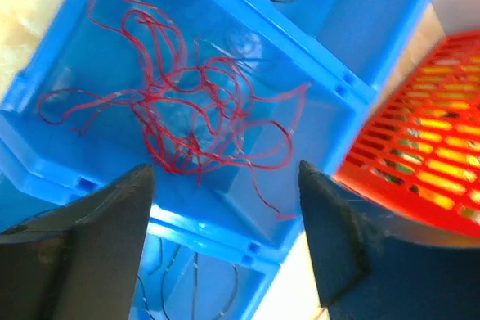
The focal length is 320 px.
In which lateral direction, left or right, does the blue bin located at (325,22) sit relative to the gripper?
right
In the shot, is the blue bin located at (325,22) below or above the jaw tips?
above
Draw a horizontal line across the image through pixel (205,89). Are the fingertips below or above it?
below
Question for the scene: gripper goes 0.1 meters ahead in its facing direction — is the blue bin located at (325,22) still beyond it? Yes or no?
yes
